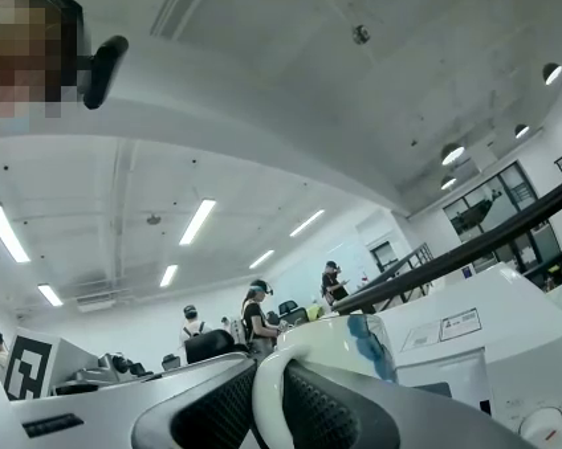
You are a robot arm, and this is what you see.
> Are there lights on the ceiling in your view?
Yes, there are.
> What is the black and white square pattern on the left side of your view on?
It is on the side of a white box-like object.
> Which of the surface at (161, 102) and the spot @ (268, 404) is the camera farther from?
The surface at (161, 102)
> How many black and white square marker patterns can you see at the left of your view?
There is one black and white square pattern.
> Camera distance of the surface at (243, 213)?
4.43 metres
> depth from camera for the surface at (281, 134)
1.54 metres
